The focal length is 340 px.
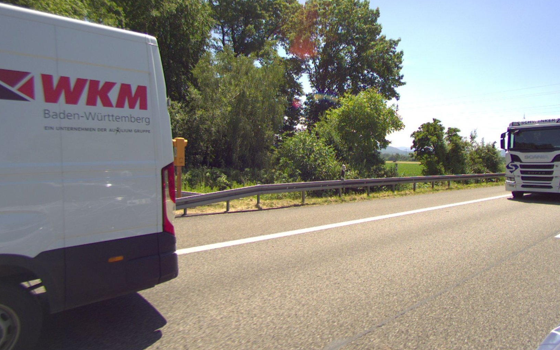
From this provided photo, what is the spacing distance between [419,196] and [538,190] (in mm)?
5280

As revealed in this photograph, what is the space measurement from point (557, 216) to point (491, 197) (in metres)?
5.30

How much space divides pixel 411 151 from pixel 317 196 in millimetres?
14673

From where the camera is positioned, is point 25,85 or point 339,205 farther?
point 339,205

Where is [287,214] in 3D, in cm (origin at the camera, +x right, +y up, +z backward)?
(21, -106, -957)

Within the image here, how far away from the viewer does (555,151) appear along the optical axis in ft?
43.4

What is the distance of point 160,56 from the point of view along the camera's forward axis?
317 cm

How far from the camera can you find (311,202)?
12233 mm

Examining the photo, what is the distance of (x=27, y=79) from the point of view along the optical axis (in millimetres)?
2518

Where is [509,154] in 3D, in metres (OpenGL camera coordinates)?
(9.87, 0.86, -14.47)

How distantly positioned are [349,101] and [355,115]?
128 centimetres

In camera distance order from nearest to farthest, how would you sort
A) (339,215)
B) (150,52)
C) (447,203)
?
(150,52)
(339,215)
(447,203)

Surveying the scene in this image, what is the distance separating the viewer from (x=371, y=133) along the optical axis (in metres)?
20.4

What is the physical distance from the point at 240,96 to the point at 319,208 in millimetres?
20220

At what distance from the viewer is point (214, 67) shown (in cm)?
357

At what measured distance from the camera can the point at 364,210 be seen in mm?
10429

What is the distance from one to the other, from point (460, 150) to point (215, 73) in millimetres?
28366

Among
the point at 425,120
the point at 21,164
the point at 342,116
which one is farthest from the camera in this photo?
the point at 425,120

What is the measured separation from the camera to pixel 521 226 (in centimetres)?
768

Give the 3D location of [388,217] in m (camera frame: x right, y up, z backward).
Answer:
(2.89, -1.08, -9.14)

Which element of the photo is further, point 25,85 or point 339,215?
point 339,215

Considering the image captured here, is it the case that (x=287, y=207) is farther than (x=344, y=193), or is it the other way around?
(x=344, y=193)

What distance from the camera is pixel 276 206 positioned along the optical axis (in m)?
11.3
